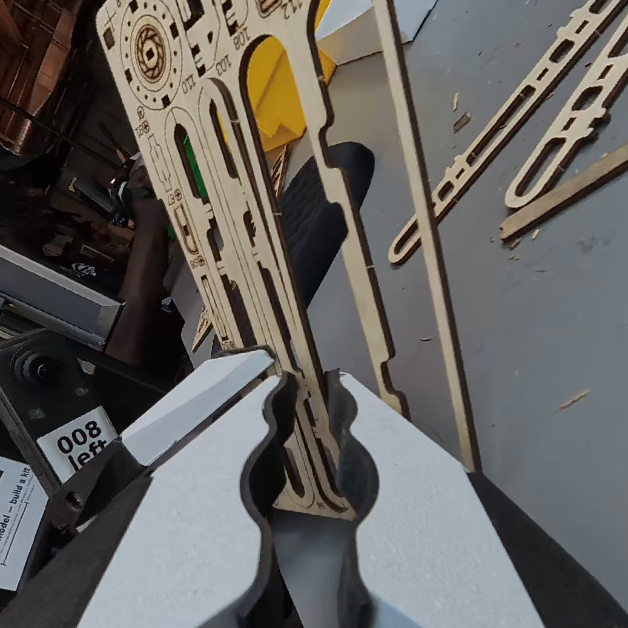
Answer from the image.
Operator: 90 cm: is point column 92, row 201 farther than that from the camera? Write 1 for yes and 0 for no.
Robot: 1
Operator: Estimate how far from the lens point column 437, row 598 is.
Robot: 6.3 cm.
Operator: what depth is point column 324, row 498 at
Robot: 14.5 cm.
